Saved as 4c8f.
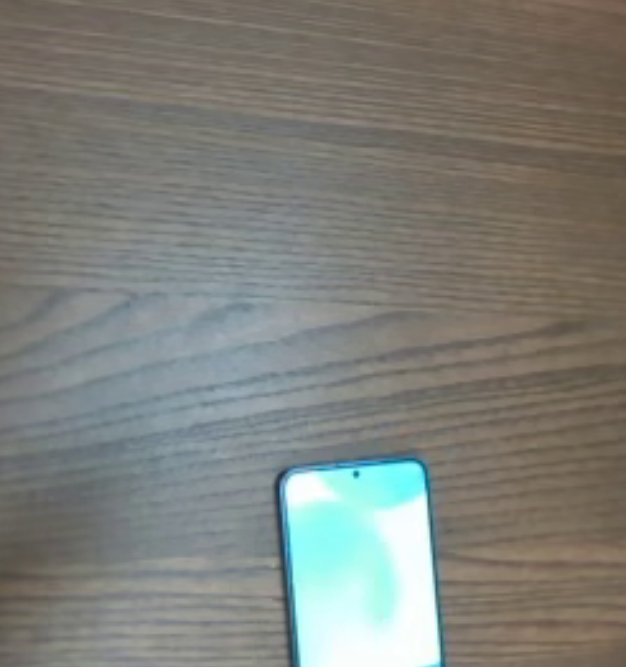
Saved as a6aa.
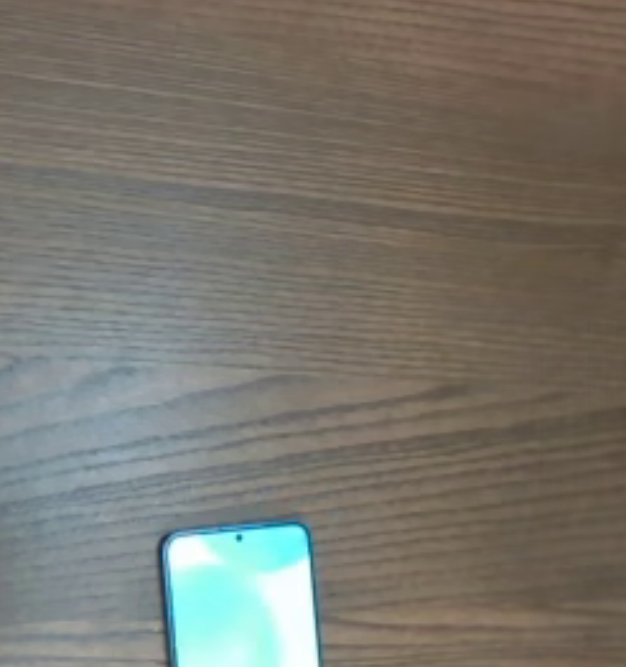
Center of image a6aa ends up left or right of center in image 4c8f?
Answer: right
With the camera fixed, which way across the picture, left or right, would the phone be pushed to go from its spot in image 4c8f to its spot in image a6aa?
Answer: left
